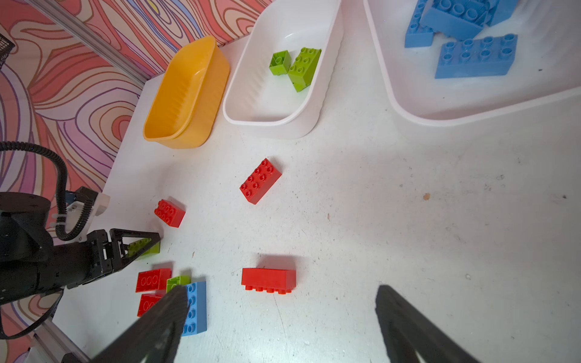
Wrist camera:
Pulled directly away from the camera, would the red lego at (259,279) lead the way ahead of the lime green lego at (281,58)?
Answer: no
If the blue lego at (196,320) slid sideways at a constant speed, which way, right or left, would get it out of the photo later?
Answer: right
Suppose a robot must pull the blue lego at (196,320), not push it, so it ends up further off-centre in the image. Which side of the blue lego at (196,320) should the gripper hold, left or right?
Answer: left
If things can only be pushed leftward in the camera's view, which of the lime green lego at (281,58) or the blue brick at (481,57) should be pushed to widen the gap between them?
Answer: the lime green lego
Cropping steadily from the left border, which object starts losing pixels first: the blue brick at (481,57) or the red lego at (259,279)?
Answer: the red lego
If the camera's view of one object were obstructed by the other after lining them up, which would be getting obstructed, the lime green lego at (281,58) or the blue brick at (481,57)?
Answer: the lime green lego
